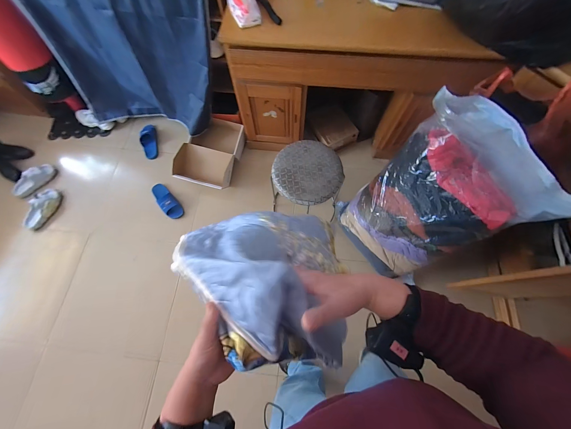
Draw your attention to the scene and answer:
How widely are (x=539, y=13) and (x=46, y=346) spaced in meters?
2.509

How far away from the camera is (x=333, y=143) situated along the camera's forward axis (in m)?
1.462

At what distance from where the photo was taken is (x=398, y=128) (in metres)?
1.257

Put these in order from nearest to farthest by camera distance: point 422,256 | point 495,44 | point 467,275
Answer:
point 495,44, point 422,256, point 467,275

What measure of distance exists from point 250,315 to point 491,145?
1.011 meters

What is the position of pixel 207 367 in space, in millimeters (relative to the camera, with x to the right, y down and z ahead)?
(-101, 198, 312)

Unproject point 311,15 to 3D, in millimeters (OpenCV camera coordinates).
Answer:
(97, -760, 918)

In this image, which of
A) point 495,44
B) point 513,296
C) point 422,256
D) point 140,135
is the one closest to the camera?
point 495,44

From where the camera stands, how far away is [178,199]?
1.521 metres

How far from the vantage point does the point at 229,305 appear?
0.304 m

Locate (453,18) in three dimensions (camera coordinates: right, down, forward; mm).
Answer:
(568, -661, 812)

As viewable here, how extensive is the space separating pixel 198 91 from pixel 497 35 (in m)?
1.280

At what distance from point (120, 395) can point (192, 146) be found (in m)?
1.673

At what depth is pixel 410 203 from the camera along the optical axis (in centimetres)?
94.3

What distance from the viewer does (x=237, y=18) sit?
0.862 meters

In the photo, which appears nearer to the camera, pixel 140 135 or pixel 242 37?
pixel 242 37

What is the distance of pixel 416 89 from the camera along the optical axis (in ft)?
3.361

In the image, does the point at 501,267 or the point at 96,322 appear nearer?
the point at 501,267

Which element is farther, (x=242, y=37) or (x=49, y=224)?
(x=49, y=224)

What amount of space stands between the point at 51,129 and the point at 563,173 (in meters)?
2.708

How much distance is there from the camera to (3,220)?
5.237 ft

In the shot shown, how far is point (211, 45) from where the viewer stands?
3.706ft

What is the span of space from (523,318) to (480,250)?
35.4 centimetres
